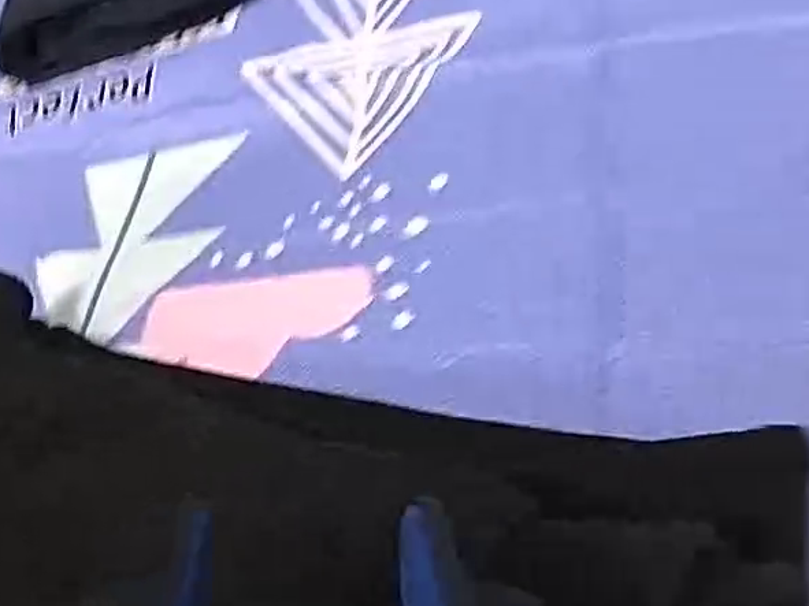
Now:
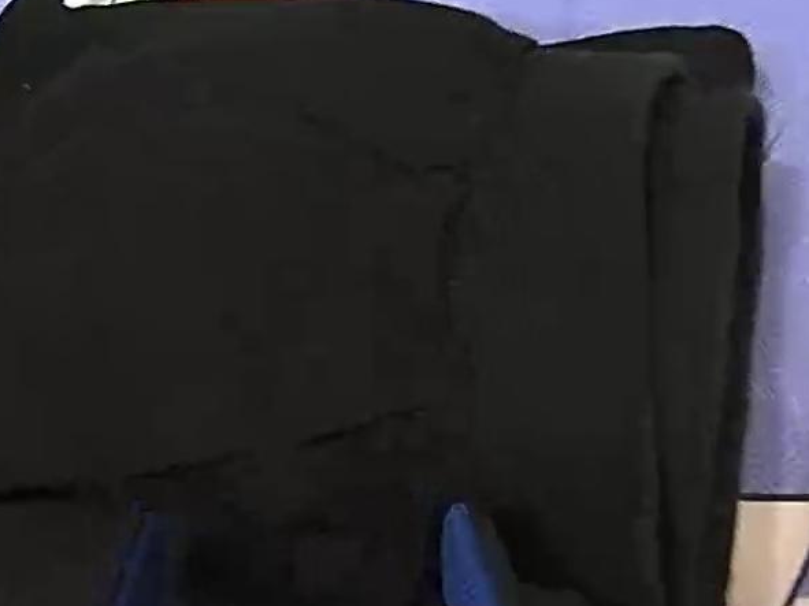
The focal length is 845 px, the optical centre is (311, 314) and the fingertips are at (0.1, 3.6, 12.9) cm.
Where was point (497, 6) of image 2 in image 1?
[520, 343]
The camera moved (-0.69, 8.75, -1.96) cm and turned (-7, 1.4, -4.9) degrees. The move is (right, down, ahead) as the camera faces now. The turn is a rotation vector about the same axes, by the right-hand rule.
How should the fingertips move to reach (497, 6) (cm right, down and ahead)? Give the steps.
In image 1: (520, 343)
Lens distortion: too large to triangulate
Depth by eye ≈ 25.9 cm
Right of the camera ≈ 6.1 cm
Down from the camera ≈ -10.1 cm
Offset = (right, down, depth) − fingertips = (6.1, -10.1, 25.9) − (0.1, 3.6, 12.9) = (6.0, -13.7, 13.0) cm
Is that point where the fingertips would close? no
